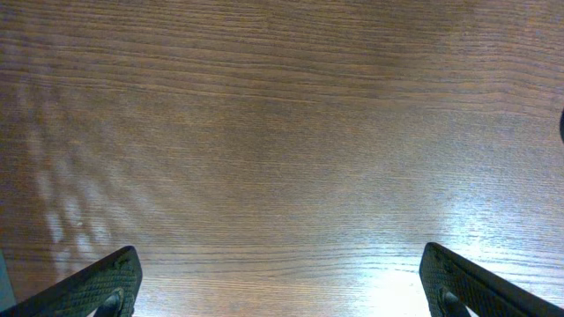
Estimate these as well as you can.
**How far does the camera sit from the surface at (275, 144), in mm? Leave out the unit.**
242

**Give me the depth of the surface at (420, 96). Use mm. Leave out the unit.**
233

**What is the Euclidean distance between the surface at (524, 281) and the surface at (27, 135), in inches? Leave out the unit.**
18.9

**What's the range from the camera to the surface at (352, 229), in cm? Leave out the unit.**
26.6

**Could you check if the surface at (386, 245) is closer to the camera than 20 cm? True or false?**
False.

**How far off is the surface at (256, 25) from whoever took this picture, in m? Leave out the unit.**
0.216

